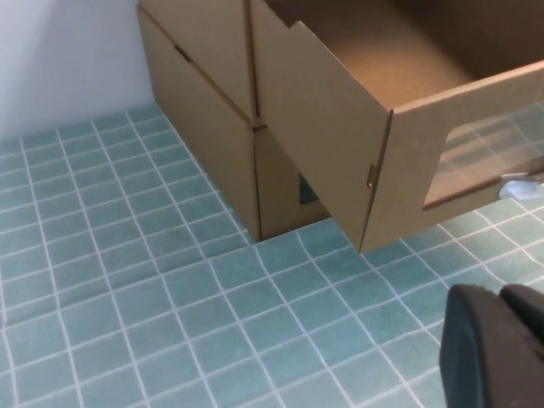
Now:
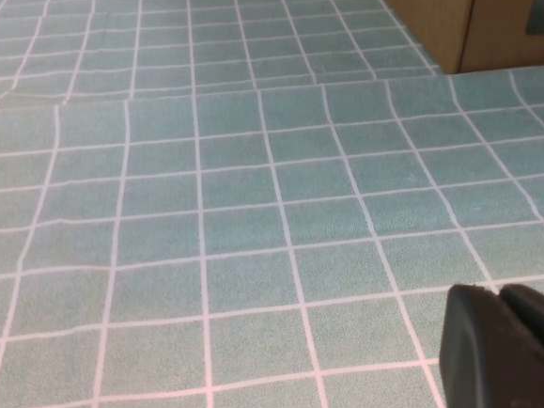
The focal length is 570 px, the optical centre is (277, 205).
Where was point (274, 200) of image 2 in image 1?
[141, 398]
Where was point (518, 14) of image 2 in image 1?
[292, 196]
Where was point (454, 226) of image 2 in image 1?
[271, 389]
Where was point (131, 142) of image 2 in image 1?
[15, 366]
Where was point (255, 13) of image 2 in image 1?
[95, 196]
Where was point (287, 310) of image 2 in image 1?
out of view
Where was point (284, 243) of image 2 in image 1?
out of view
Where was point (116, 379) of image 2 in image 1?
out of view
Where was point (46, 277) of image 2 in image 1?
out of view
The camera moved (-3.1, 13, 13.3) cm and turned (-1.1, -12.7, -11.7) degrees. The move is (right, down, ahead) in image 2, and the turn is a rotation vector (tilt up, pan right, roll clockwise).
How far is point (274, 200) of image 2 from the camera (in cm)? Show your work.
Match in image 1: (141, 398)
Lens distortion: small
Corrected for the turn = (141, 398) rotated by (1.1, 12.7, 11.7) degrees = (236, 362)
Shift in y = 362 − 200 = 162 px
Pixels from centre = 362 − 205 = 157 px
Depth = (focal length × move down − pixels from centre × move ahead) / shift = (570 × 13 − 157 × 13.3) / 162 = (7410 − 2088.1) / 162 = 5321.9 / 162 = 32.9 cm
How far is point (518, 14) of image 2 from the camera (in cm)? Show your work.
Match in image 1: (292, 196)
Lens distortion: small
Corrected for the turn = (292, 196) rotated by (1.1, 12.7, 11.7) degrees = (423, 201)
Shift in y = 201 − 14 = 187 px
Pixels from centre = 201 − 205 = -4 px
Depth = (focal length × move down − pixels from centre × move ahead) / shift = (570 × 13 − (-4) × 13.3) / 187 = (7410 − (-53.2)) / 187 = 7463.2 / 187 = 39.9 cm
